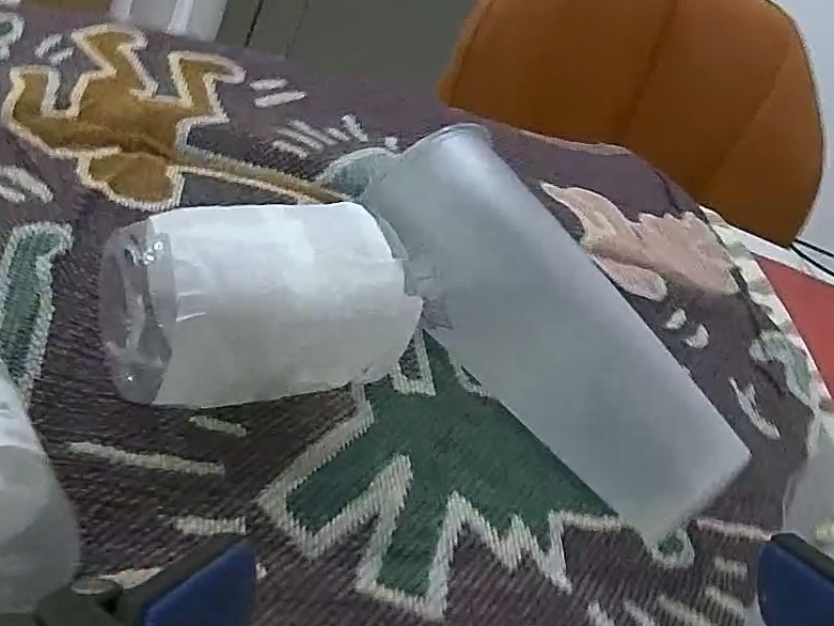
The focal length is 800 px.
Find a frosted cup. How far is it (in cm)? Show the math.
Pixel: (507, 286)
Edges: (398, 159), (693, 514)
Size in the image = √((693 - 398)² + (514 - 159)²) = 462 px
True size ≈ 18.1 cm
Distance = focal length × true size / size in the image = 800 × 18.1 / 462 = 31.3 cm
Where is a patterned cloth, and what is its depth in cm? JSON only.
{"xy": [454, 595], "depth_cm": 25.9}
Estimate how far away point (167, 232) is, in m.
0.232
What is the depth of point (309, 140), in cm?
40.7
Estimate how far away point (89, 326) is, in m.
0.261
